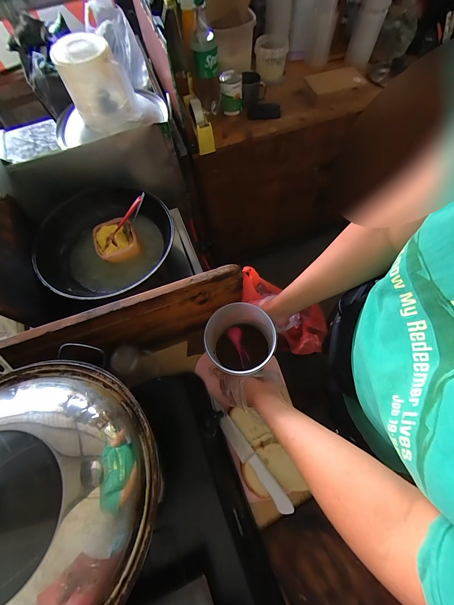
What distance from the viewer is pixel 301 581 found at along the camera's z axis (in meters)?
0.467

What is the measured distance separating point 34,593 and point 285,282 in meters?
1.456

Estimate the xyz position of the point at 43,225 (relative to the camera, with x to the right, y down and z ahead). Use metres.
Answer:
(-0.463, -0.196, 0.629)

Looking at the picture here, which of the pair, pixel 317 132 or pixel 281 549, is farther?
pixel 317 132

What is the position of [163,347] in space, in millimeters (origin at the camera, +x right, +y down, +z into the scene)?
(-167, 118, 661)

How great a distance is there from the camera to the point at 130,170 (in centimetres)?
70.1

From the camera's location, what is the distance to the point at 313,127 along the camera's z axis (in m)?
0.902

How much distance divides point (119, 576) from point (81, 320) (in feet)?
1.092

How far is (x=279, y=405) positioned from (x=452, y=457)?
259 mm

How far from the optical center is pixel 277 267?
1.479 m

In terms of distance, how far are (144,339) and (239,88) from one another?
863 millimetres

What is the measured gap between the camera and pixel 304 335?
68.6 cm

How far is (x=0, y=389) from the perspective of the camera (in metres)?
0.361

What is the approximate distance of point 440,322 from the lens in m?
0.242

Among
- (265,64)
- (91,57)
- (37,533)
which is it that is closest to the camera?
(37,533)

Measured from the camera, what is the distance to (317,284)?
0.457 meters

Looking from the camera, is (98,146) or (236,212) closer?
(98,146)

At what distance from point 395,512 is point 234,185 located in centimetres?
103.6

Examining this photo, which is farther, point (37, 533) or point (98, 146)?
point (98, 146)

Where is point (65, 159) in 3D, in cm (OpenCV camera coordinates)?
(-39.6, -35.2, 61.3)

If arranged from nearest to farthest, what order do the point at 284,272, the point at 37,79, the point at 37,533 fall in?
the point at 37,533 < the point at 37,79 < the point at 284,272

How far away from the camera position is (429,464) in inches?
7.76

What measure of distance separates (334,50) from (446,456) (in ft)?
4.493
